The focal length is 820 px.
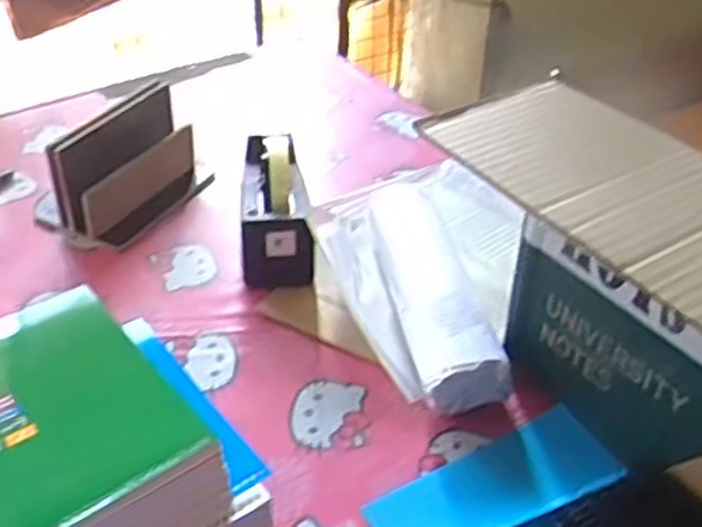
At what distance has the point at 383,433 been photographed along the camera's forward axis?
2.444 feet

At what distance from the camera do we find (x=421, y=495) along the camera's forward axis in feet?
2.27

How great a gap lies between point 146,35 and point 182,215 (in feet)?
3.30

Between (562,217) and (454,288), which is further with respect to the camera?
(454,288)

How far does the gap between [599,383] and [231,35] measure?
1574 millimetres

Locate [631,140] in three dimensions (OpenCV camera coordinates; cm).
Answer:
(20.1, -8.9, 61.0)

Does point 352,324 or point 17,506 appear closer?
point 17,506

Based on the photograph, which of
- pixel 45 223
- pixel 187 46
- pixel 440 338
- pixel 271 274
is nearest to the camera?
pixel 440 338

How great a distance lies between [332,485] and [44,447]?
23.9 centimetres

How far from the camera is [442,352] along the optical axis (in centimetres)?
76.0

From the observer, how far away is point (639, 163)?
610mm

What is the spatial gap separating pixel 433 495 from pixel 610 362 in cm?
18.0

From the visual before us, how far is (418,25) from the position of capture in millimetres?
2378

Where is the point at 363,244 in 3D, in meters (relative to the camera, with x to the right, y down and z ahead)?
(0.013, -0.022, 0.930)

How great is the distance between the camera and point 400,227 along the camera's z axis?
89.9 centimetres

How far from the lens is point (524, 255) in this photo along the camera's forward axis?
0.74 metres

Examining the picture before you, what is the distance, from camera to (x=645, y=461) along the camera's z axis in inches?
27.69

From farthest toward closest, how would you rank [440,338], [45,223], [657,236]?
[45,223], [440,338], [657,236]

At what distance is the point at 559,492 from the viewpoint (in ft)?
2.27

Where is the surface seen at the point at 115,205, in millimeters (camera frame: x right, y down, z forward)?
(-284, -70, 962)

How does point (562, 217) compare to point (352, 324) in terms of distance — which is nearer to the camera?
point (562, 217)

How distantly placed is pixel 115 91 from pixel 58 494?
2.536 ft

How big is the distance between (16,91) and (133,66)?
283 millimetres
